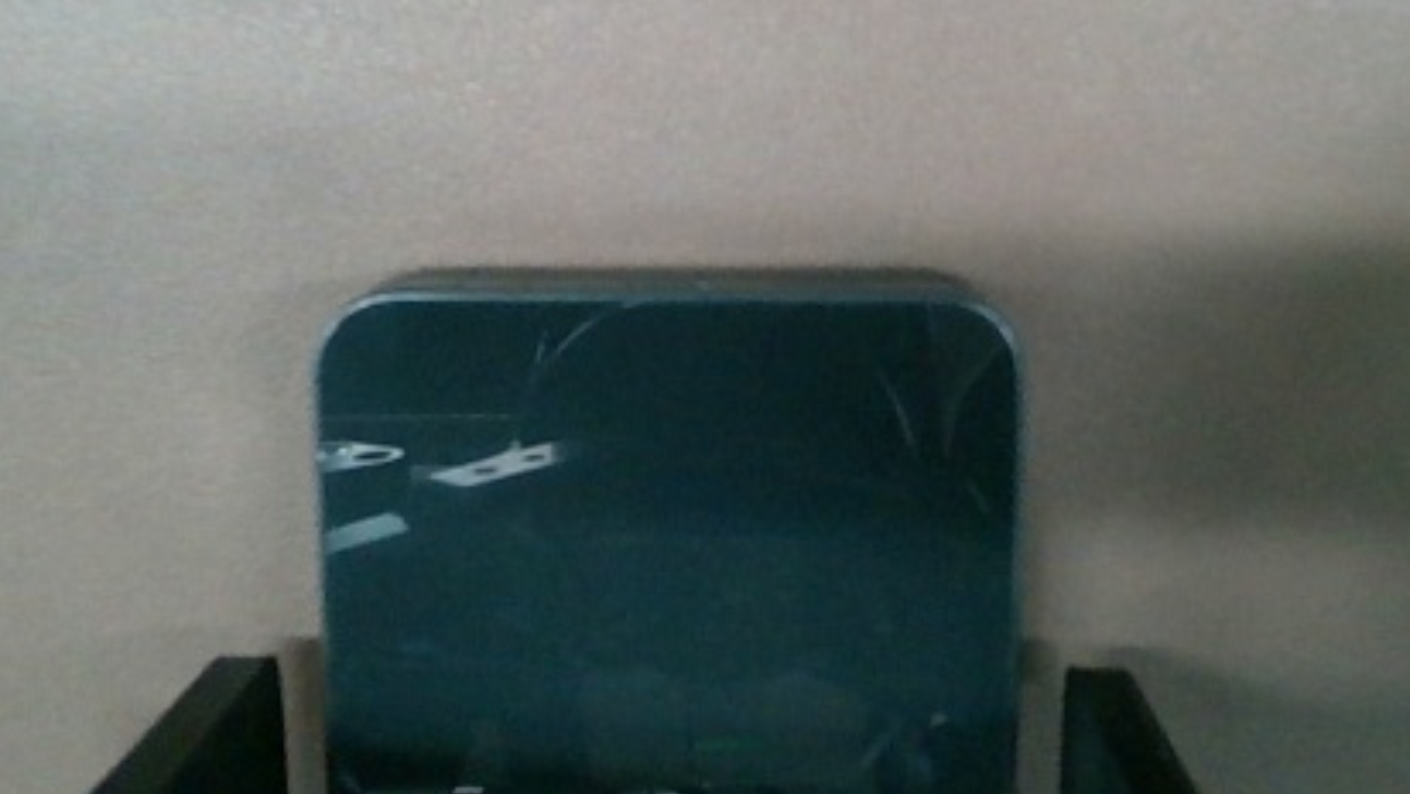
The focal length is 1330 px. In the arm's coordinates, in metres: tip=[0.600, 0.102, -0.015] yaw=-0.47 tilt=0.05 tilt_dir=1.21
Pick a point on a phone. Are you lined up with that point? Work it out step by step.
Phone: at (675, 621)
Spot straight below the gripper: (684, 699)
Offset right in the image ≈ 0.001 m
Offset up in the image ≈ 0.020 m
Image right, in the arm's axes = (cos(yaw), sin(yaw)) = (cos(-0.47), sin(-0.47)) = (0.892, -0.453)
Image up, in the arm's axes = (-sin(yaw), cos(yaw)) = (0.453, 0.892)
Move = offset right · image right + offset up · image up = 0.001 · (0.892, -0.453) + 0.020 · (0.453, 0.892) = (0.010, 0.017) m
New position = tip + move = (0.600, 0.102) + (0.010, 0.017) = (0.610, 0.119) m
Length of the move = √(0.010² + 0.017²) = 0.01972 m
Lined up (within 0.02 m)? 0.01972 < 0.02, so yes
